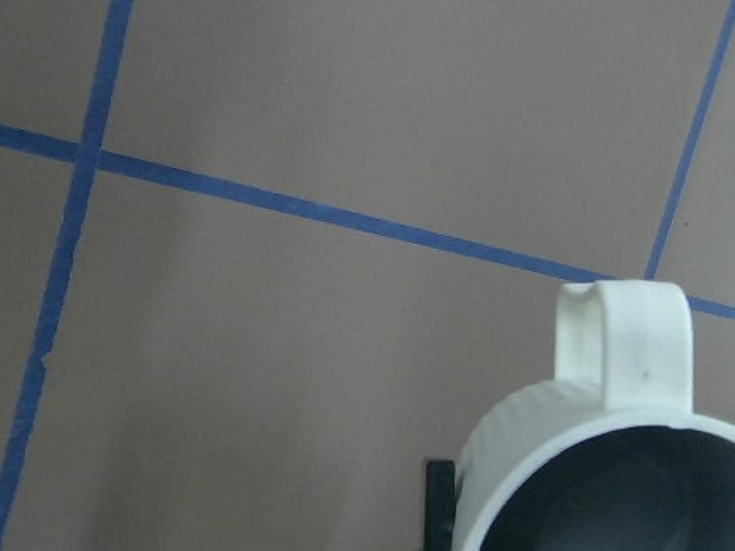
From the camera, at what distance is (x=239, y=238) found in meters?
0.399

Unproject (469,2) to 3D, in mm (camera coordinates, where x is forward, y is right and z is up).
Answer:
(424, 60, 160)

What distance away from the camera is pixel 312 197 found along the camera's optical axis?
1.349 ft

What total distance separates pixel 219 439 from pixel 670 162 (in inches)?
14.27

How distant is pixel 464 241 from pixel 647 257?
0.527ft

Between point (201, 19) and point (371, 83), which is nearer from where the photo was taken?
point (201, 19)

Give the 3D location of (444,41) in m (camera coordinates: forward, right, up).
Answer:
(0.424, 0.045, 0.136)

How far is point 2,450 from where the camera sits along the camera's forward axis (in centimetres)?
37.2

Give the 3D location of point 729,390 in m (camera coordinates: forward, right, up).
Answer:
(0.611, 0.305, -0.097)

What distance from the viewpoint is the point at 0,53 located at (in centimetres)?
33.2

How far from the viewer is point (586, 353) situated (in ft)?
0.583

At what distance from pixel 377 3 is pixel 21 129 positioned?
0.192 meters

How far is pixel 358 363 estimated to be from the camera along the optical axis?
1.473 ft

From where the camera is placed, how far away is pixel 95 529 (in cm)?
40.2

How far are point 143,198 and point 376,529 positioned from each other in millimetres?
260

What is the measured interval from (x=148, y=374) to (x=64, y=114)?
138 mm

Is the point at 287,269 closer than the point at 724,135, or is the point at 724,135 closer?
the point at 287,269

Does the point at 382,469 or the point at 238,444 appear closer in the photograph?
the point at 238,444

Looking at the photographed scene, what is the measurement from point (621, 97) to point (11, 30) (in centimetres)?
36.5

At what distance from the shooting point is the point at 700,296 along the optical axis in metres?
0.569

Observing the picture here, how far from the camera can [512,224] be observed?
1.556 feet

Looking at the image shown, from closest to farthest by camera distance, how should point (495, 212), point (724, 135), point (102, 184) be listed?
point (102, 184)
point (495, 212)
point (724, 135)

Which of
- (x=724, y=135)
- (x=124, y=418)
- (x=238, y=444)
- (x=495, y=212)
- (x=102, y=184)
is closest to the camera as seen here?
(x=102, y=184)
